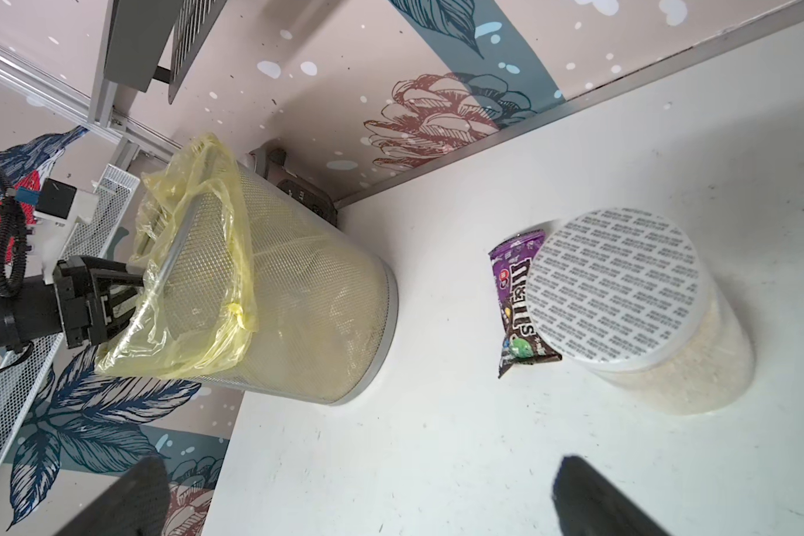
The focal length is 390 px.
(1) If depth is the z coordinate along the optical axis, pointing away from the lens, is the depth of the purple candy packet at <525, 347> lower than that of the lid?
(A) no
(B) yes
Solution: (A)
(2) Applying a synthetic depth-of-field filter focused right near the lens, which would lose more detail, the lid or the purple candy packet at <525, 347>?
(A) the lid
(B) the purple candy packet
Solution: (B)
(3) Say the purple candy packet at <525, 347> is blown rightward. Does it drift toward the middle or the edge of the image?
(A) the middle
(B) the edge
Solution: (B)
